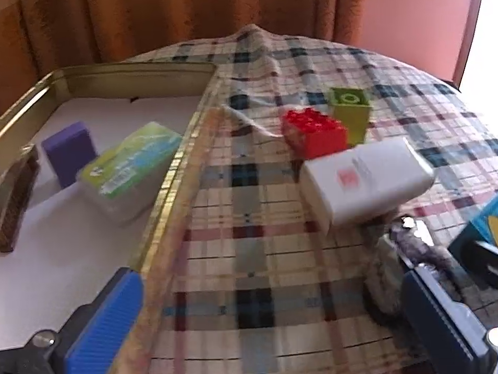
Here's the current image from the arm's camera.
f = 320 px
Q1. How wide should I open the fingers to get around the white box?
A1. approx. 4 cm

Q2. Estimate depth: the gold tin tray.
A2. approx. 17 cm

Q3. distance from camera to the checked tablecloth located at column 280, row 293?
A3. approx. 17 cm

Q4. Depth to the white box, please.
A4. approx. 17 cm

